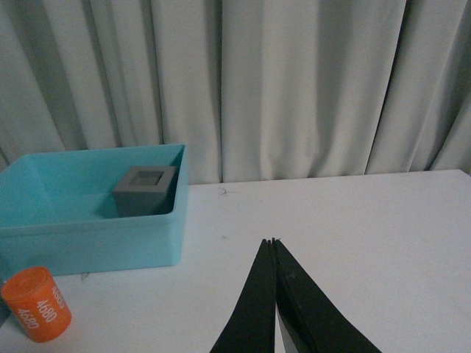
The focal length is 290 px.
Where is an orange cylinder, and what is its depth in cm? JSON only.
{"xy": [33, 297], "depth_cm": 31.2}
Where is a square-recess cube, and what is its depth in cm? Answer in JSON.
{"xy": [144, 193], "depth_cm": 47.2}
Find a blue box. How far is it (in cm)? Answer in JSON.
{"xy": [46, 212], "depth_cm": 57.3}
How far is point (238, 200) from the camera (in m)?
0.600
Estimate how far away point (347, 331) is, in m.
0.061
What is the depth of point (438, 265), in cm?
44.0
